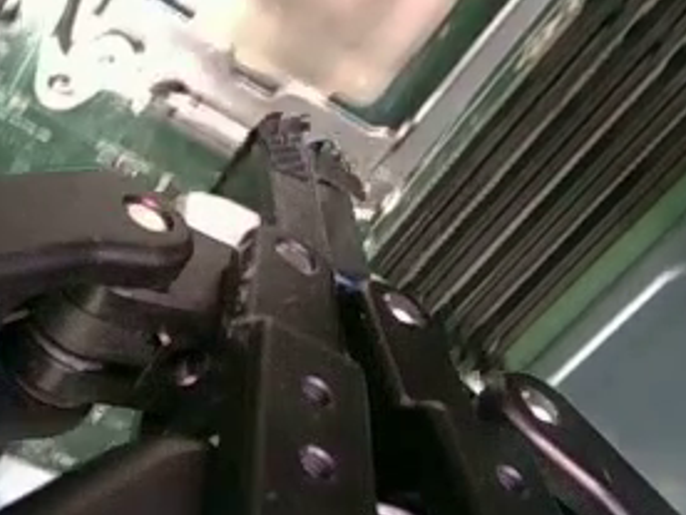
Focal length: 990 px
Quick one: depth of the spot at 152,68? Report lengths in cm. approximately 17.3 centimeters
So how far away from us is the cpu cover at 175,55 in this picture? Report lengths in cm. approximately 17.2 centimeters
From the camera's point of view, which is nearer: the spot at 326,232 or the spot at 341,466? the spot at 341,466
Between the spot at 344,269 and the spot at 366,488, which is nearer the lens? the spot at 366,488
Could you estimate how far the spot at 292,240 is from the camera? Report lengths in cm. approximately 13.0 centimeters
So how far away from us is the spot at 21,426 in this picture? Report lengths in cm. approximately 10.3 centimeters
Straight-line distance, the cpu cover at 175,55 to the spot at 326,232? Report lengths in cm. approximately 5.2 centimeters
